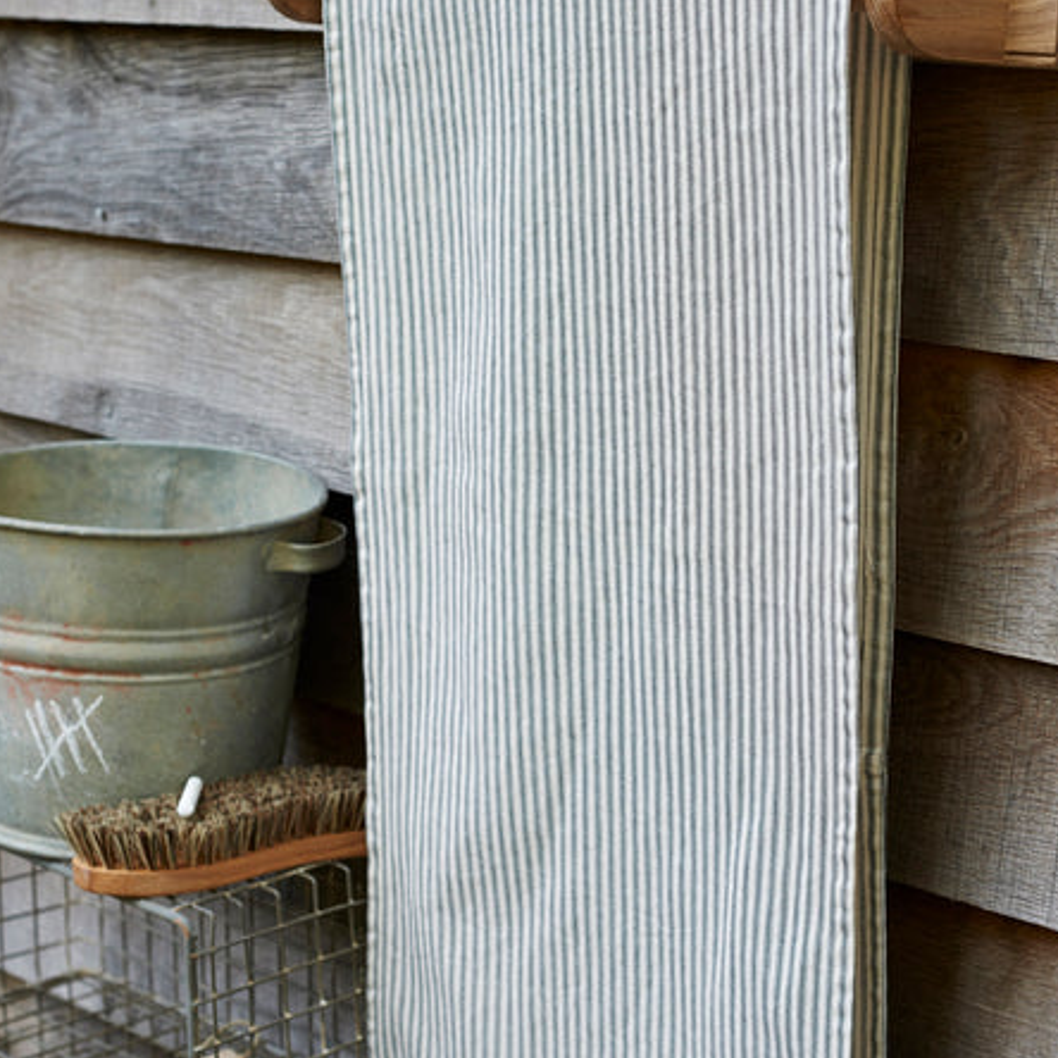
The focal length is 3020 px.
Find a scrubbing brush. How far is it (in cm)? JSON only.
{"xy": [220, 832], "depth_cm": 222.5}
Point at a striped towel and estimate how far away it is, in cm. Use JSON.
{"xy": [635, 580], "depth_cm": 204.4}
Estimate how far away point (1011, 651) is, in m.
2.031
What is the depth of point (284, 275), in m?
2.436
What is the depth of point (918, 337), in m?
2.036
